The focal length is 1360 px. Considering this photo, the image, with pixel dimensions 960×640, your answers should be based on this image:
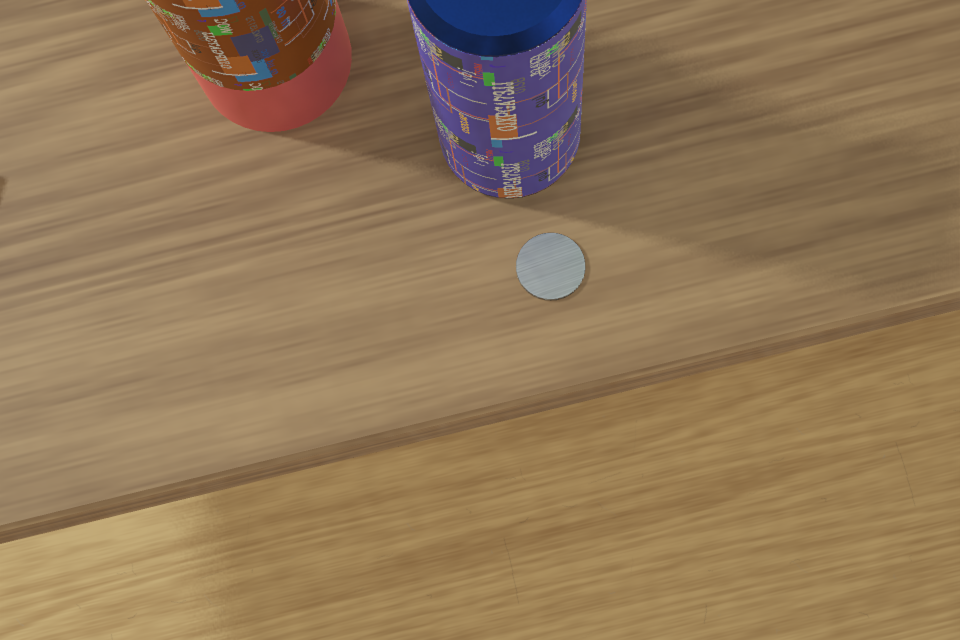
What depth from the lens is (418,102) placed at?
20.48 inches

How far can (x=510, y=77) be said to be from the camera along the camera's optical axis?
15.66 inches

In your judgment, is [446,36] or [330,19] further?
[330,19]

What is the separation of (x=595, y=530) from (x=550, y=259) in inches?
26.86

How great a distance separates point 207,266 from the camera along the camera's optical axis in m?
0.51

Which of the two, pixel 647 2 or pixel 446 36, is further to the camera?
pixel 647 2

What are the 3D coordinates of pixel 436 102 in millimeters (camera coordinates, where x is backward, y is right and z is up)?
(-446, -14, 71)

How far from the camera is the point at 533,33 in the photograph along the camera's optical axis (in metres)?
0.38

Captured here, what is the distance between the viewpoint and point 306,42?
46.8 cm

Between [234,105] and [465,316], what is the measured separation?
0.377ft

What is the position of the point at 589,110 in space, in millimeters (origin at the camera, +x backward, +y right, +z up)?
(-516, 42, 80)

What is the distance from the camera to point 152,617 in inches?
45.34

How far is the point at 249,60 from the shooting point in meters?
0.46

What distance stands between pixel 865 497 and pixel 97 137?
809 millimetres

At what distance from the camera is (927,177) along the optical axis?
50.2cm

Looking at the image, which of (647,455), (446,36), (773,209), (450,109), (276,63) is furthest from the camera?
(647,455)

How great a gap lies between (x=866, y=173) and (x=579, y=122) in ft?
0.36

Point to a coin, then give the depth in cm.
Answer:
(550, 266), 50.0 cm
